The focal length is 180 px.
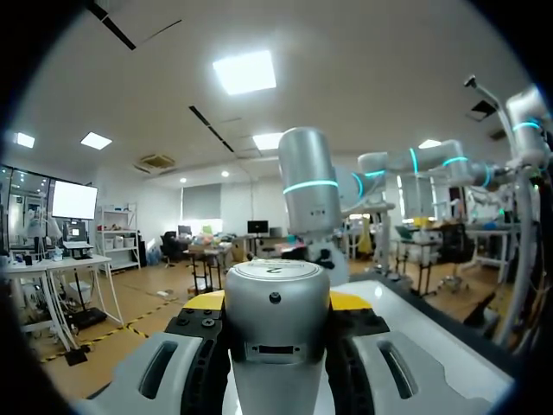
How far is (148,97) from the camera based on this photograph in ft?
4.80

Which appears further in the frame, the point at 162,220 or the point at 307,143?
the point at 162,220

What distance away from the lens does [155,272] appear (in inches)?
132.54

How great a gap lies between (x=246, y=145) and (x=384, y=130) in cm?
274.6

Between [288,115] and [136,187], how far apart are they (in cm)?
441.9

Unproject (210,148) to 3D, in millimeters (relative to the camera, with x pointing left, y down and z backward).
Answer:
(1432, -1332, -3379)

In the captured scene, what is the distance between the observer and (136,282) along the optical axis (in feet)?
8.24

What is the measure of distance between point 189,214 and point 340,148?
460.0 cm

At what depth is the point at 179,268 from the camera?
4014 millimetres

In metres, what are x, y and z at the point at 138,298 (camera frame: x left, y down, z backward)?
(2.076, 1.245, -1.861)

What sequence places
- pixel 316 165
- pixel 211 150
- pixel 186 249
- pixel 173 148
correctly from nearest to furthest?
pixel 316 165, pixel 173 148, pixel 211 150, pixel 186 249

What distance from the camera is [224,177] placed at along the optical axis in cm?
495.9

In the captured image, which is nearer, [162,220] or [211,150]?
[211,150]

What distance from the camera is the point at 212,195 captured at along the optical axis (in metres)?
5.12

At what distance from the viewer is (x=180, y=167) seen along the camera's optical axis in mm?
4118

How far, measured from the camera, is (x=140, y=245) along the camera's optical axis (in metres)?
3.85

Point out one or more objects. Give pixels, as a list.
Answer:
- probe [275, 316]

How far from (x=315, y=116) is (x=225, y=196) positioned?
11.411ft
